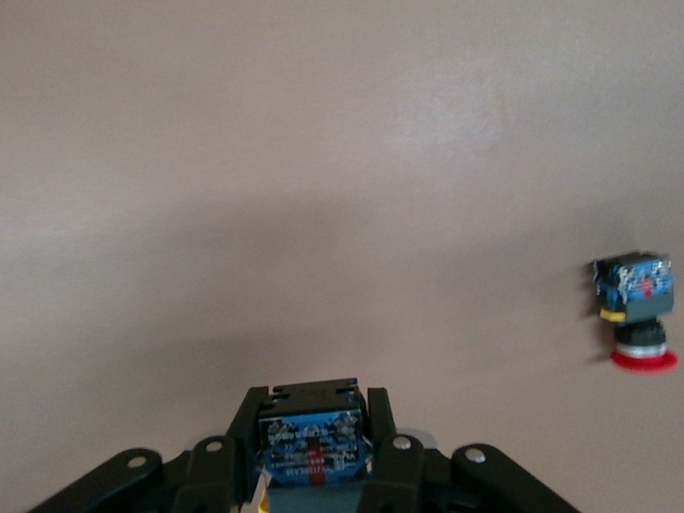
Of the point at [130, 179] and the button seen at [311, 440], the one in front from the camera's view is the button seen at [311, 440].
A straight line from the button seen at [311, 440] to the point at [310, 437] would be 1 mm long.
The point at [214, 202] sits 275 mm from the camera.
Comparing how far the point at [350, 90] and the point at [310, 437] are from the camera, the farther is the point at [350, 90].
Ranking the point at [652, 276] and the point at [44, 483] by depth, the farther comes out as the point at [44, 483].
